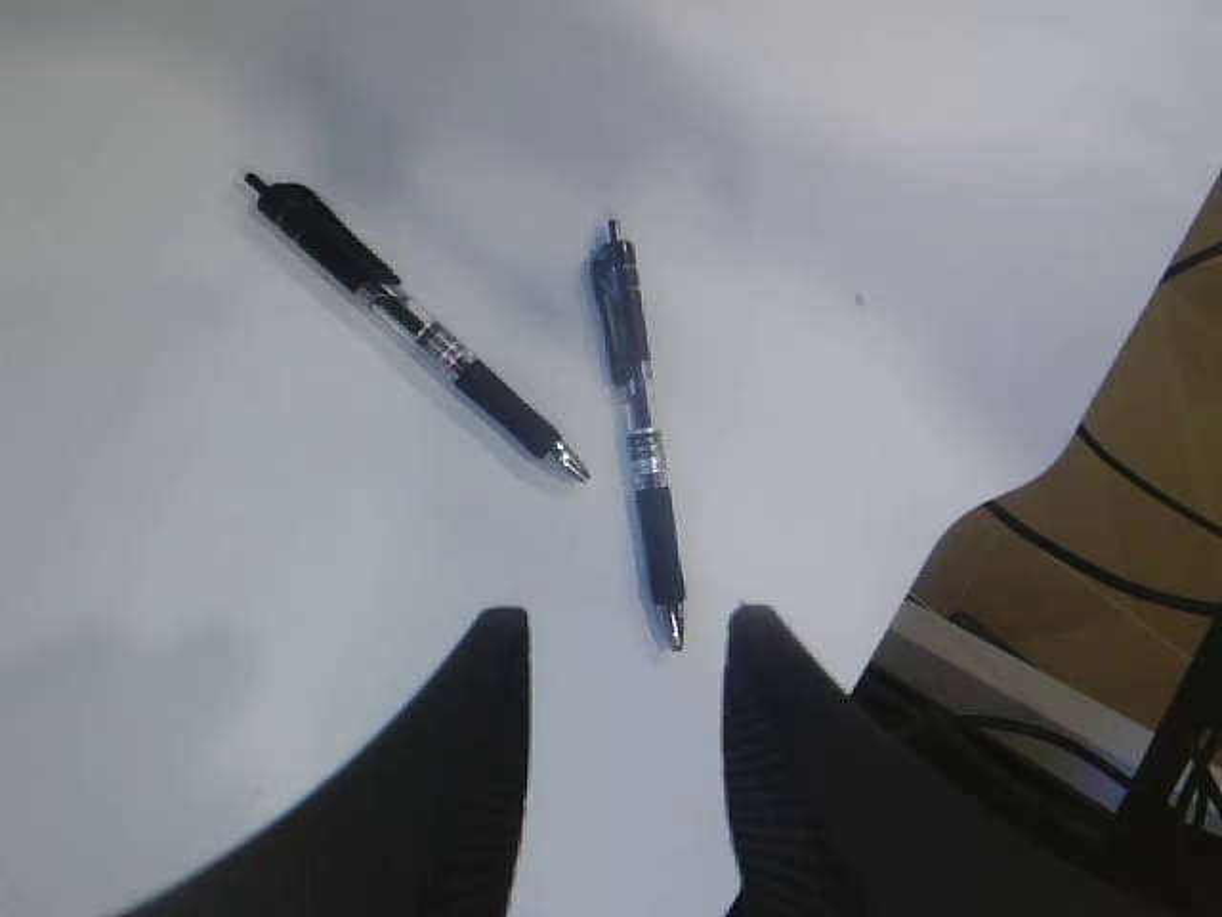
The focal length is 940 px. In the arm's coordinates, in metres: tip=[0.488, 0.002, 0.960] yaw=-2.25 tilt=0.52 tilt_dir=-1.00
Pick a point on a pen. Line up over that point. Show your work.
Pen: pixel (613, 268)
Going straight down, the gripper lands at: (514, 593)
Offset right in the image ≈ 0.032 m
Offset up in the image ≈ 0.110 m
Image right, in the arm's axes = (cos(yaw), sin(yaw)) = (cos(-2.25), sin(-2.25)) = (-0.628, -0.778)
Image up, in the arm's axes = (-sin(yaw), cos(yaw)) = (0.778, -0.628)
Move = offset right · image right + offset up · image up = 0.032 · (-0.628, -0.778) + 0.110 · (0.778, -0.628) = (0.065, -0.094) m
New position = tip + move = (0.488, 0.002) + (0.065, -0.094) = (0.553, -0.092) m
Length of the move = √(0.065² + (-0.094)²) = 0.114 m
Lined up before the move (within 0.02 m)? 0.114 ≥ 0.02, so no
